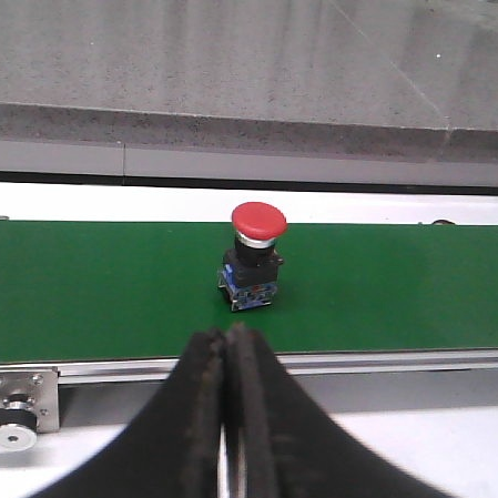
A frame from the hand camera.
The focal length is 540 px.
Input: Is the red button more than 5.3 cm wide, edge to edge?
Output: no
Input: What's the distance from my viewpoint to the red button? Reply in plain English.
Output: Looking through the camera, the red button is about 35.8 cm away.
